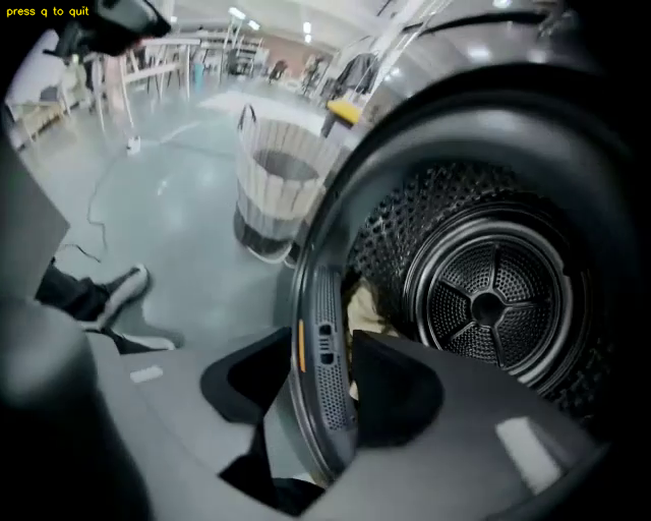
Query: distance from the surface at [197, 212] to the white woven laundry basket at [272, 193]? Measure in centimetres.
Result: Approximately 51.1 centimeters
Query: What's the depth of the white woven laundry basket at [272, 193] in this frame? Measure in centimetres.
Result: Approximately 34.2 centimeters
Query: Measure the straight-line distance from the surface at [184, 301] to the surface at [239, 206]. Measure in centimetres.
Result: Approximately 38.4 centimeters
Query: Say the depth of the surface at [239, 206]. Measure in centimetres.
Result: Approximately 49.7 centimeters
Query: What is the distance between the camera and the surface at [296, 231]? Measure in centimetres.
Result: Approximately 53.7 centimeters
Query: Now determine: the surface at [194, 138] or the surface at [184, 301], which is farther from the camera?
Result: The surface at [194, 138]
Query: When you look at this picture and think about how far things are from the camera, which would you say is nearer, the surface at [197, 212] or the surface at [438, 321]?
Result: The surface at [438, 321]
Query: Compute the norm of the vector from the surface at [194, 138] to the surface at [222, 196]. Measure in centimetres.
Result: Approximately 72.6 centimeters
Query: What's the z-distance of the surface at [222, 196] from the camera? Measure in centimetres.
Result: Approximately 67.9 centimeters
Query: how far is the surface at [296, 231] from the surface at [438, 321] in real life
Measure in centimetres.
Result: Approximately 56.5 centimeters
